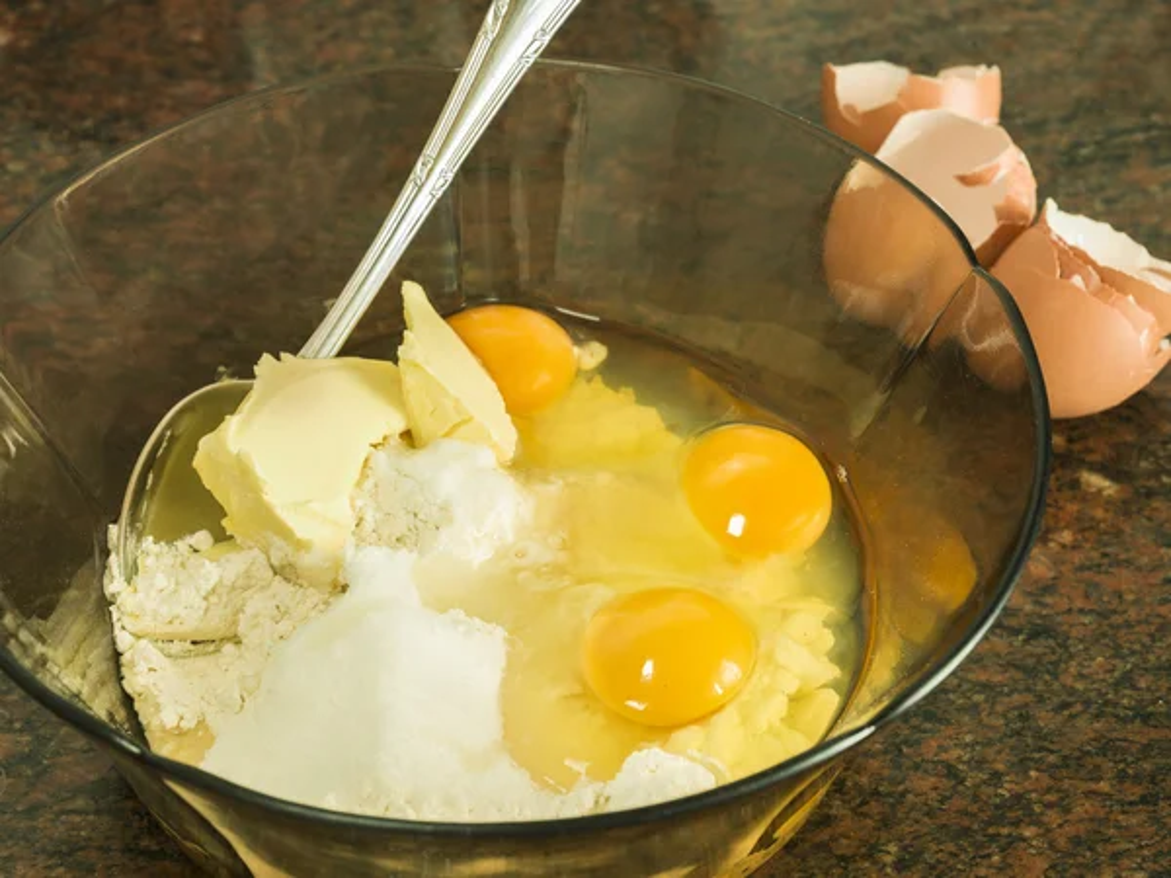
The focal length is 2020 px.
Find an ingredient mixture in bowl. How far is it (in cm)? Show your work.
Position in the image: (492, 582)
Edges: (112, 605), (855, 558)
Span in pixels = sqrt((855 - 112)^2 + (605 - 558)^2) = 744 px
Physical span ≈ 17.6 cm
Depth = focal length * physical span / span in pixels = 2020 * 17.6 / 744 = 47.8 cm
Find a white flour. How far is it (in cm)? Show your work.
Position in the image: (358, 658)
Edges: (112, 599), (715, 781)
Span in pixels = sqrt((715 - 112)^2 + (781 - 599)^2) = 630 px
Physical span ≈ 14.2 cm
Depth = focal length * physical span / span in pixels = 2020 * 14.2 / 630 = 45.5 cm
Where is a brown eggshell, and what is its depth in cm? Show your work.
Position in the image: (888, 254)
Edges: (849, 172), (924, 332)
Span in pixels = sqrt((924 - 849)^2 + (332 - 172)^2) = 177 px
Physical span ≈ 4.4 cm
Depth = focal length * physical span / span in pixels = 2020 * 4.4 / 177 = 50.2 cm
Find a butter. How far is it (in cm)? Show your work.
Position in the image: (301, 457)
Edges: (260, 549), (348, 358)
Span in pixels = sqrt((348 - 260)^2 + (549 - 358)^2) = 210 px
Physical span ≈ 5.0 cm
Depth = focal length * physical span / span in pixels = 2020 * 5.0 / 210 = 48.1 cm
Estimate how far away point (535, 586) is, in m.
0.487
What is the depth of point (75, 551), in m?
0.485
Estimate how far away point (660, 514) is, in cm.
51.1
